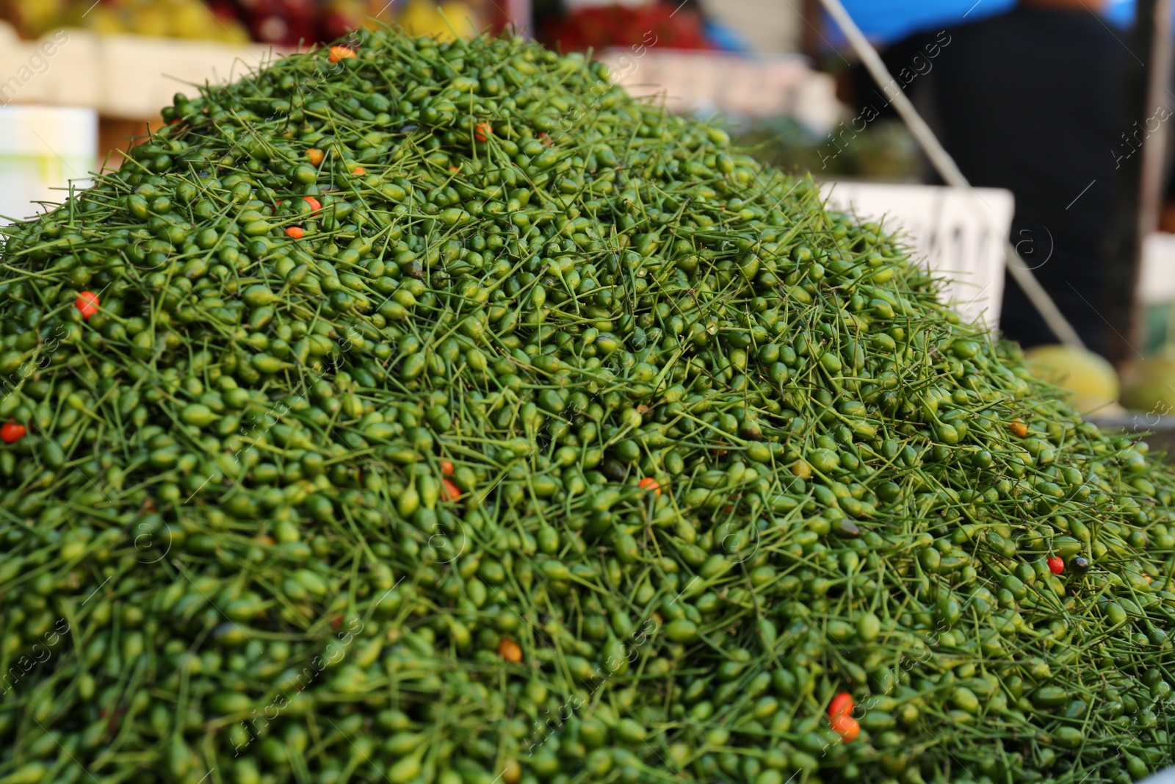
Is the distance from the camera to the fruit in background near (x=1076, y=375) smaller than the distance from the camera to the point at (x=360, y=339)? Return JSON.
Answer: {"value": false}
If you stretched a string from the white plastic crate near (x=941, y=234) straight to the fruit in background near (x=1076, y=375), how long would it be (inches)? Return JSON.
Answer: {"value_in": 10}
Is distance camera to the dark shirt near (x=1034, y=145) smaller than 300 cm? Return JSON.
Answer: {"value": true}
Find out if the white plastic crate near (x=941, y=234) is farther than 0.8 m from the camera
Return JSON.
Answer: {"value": true}
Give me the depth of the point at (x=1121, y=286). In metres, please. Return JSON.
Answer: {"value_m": 1.79}
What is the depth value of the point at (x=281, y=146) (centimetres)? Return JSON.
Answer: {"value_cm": 108}
